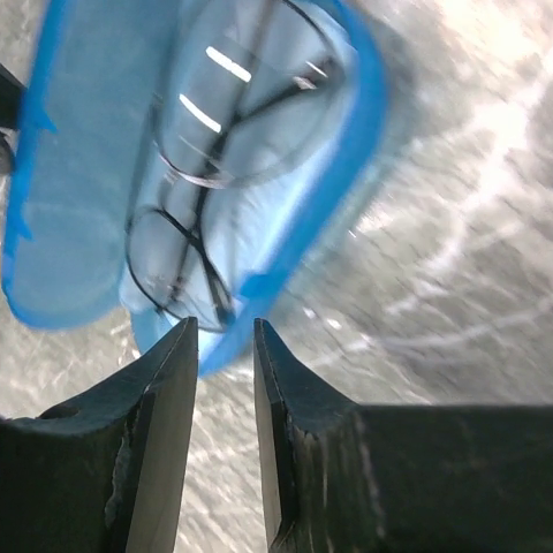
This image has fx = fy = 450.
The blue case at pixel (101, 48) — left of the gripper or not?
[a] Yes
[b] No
a
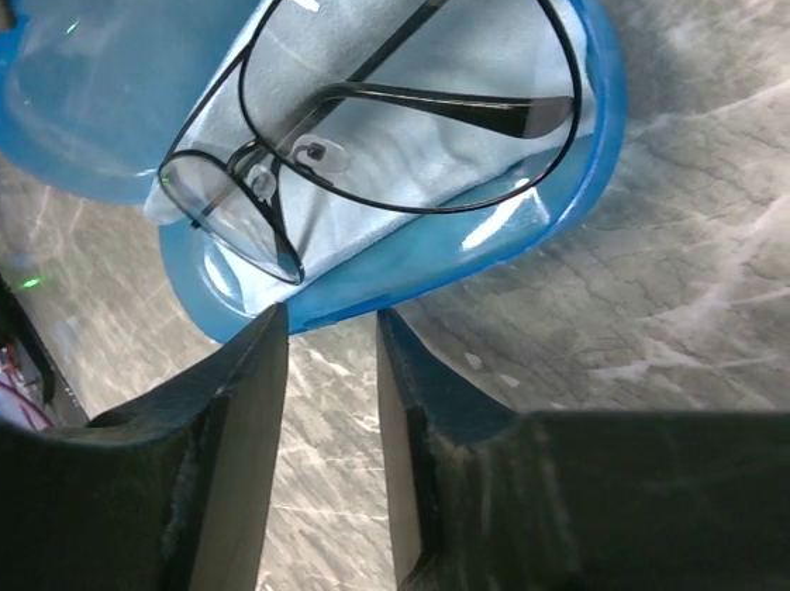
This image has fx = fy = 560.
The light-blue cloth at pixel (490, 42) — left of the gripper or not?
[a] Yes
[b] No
b
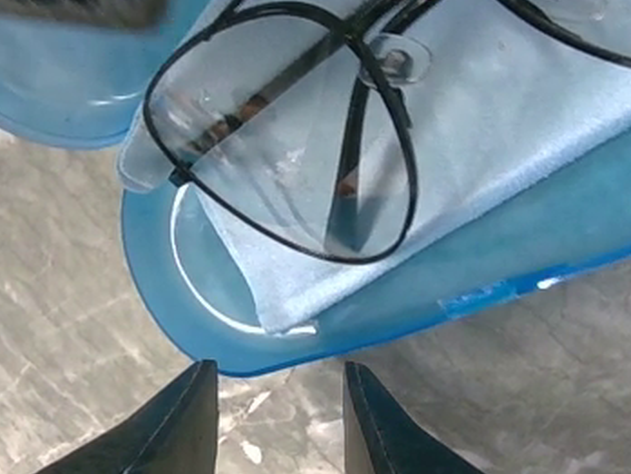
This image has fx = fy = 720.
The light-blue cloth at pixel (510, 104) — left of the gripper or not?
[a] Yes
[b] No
b
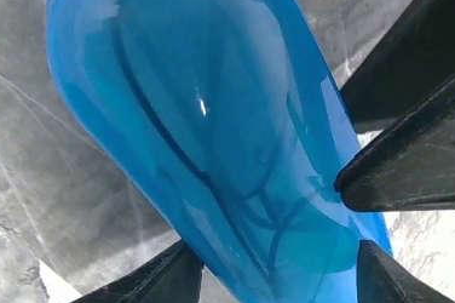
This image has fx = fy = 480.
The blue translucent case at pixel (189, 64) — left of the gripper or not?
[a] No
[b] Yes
b
